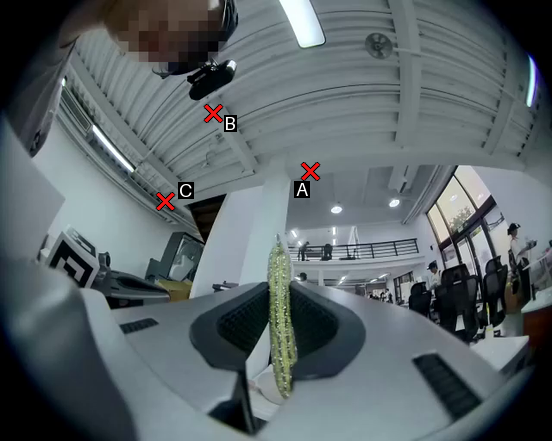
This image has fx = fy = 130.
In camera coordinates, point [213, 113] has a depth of 1.04 meters.
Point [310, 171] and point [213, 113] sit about 1.24 meters from each other.
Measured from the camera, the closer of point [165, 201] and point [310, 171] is point [310, 171].
